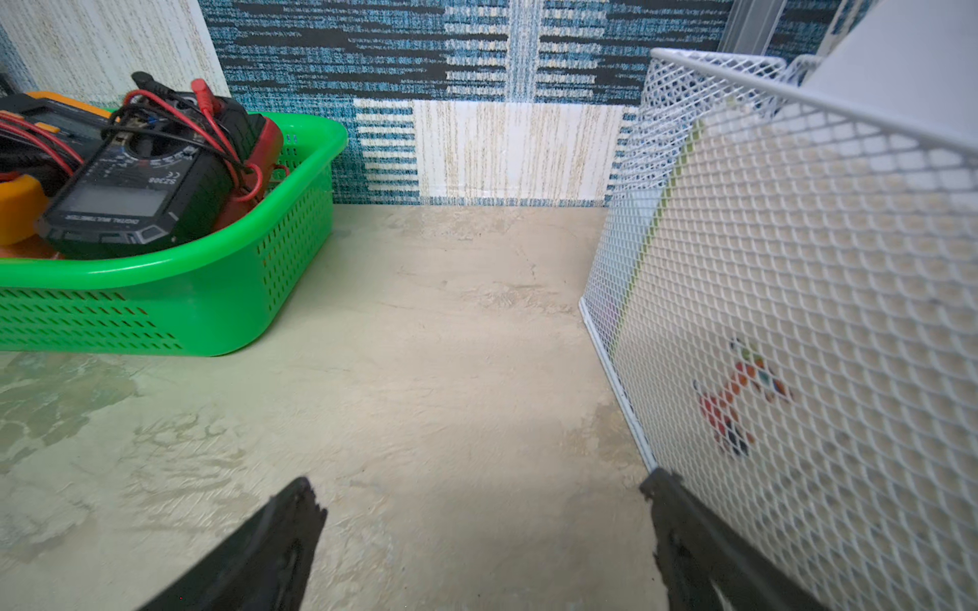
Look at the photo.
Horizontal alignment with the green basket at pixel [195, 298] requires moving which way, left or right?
left

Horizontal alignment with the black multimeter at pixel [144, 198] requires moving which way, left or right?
left

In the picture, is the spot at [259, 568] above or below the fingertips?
below

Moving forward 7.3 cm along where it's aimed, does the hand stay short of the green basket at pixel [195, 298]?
yes

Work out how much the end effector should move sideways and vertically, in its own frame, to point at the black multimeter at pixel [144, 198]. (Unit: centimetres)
left: 18.3 cm, up: 5.3 cm

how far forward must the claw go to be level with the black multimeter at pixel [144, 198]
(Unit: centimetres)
around 12.3 cm

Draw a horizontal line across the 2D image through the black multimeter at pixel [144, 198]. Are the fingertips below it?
yes

